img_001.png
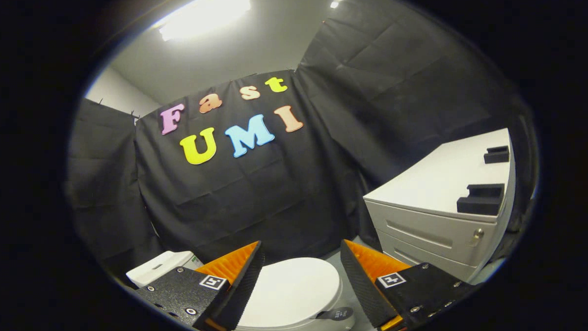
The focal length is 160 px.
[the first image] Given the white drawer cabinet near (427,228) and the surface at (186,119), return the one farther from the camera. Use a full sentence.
Comparing the surface at (186,119) and the white drawer cabinet near (427,228), the more distant object is the surface at (186,119).
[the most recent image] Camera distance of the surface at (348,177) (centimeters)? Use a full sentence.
The camera's distance to the surface at (348,177) comes out to 123.1cm.
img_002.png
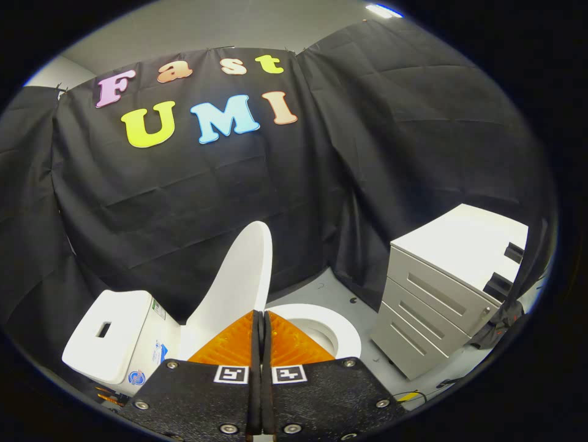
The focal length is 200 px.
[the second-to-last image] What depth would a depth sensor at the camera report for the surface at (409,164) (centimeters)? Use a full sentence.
The distance from the camera to the surface at (409,164) is 75.4cm.
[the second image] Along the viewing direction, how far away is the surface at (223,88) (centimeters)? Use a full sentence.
The camera is separated from the surface at (223,88) by 97.6cm.
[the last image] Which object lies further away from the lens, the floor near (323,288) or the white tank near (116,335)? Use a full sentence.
Comparing the floor near (323,288) with the white tank near (116,335), the object at greater depth is the floor.
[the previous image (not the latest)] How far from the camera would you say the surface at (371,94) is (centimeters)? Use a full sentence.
In camera coordinates, the surface at (371,94) has a depth of 86.9cm.
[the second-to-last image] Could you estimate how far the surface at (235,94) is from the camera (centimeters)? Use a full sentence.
In camera coordinates, the surface at (235,94) has a depth of 143.5cm.
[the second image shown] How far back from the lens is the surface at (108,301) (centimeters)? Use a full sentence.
From the lens, the surface at (108,301) is about 30.8cm away.
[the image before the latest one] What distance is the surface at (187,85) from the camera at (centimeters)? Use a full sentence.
The scene depth at the surface at (187,85) is 172.7cm.
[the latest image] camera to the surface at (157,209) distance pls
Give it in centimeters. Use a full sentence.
The distance between the lens and the surface at (157,209) is 87.3cm.
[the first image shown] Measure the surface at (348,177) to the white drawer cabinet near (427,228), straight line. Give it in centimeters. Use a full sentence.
From the surface at (348,177) to the white drawer cabinet near (427,228) it is 105.9cm.
